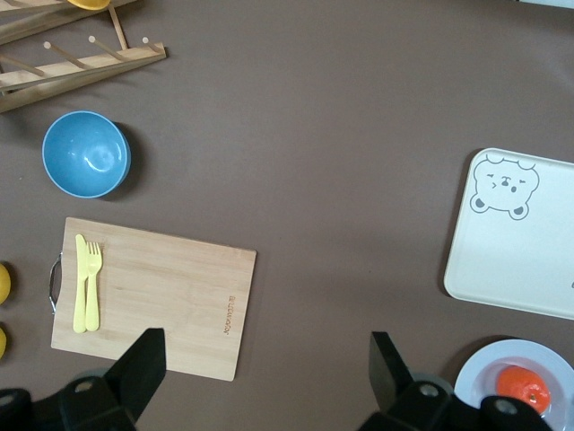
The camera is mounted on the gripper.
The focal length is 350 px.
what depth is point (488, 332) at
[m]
From where the picture was taken, point (488, 332) is about 0.622 m away.
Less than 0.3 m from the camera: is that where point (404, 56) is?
no
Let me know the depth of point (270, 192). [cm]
Looking through the camera, point (270, 192) is about 59.8 cm away.
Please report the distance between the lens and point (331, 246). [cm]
Point (331, 246) sits 60.7 cm from the camera.
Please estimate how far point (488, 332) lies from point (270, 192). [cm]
Taking depth into account, point (488, 332) and point (270, 192) are 46.5 cm apart.
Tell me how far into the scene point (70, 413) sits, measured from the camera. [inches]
The camera sees point (70, 413) at a depth of 3.7 in.
